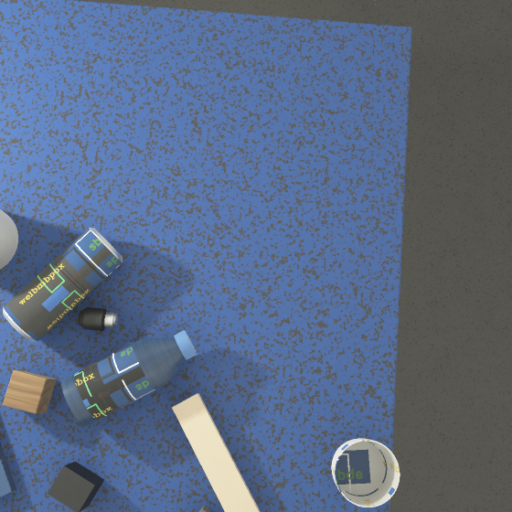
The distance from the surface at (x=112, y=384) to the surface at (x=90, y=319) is 8 centimeters.
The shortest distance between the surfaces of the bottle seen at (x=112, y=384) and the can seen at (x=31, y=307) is 5 centimeters.
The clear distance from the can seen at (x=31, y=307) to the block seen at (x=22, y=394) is 3 centimeters.
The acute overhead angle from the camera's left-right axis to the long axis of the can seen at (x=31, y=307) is 45°.
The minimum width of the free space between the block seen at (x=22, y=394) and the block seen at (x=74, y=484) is 6 centimeters.
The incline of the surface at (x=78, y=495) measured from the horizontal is 0°.
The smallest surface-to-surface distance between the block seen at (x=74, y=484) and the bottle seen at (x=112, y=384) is 4 centimeters.
